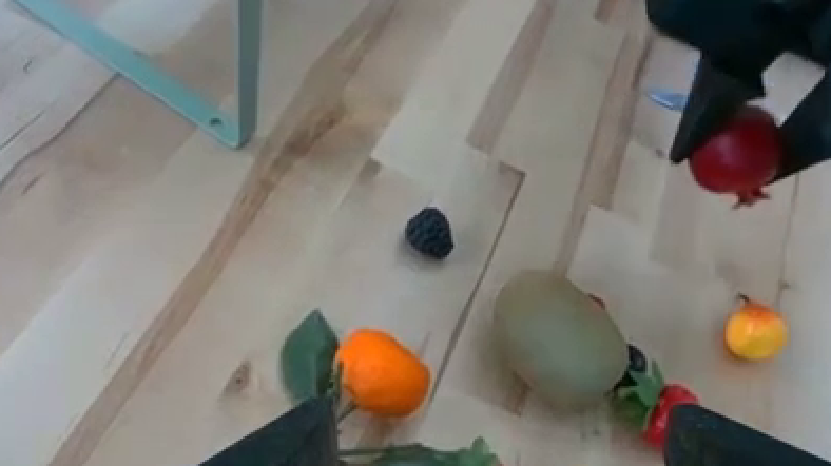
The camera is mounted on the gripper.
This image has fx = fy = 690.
Q1. Of the two, the bumpy black berry at column 429, row 228 and the round orange at column 387, row 378, which one is farther back?
A1. the bumpy black berry

Q2. Does the width of the round orange at column 387, row 378 exceed 70 mm?
A2. no

Q3. Determine the physical width of the kiwi at column 555, row 334. [mm]
A3. 69 mm

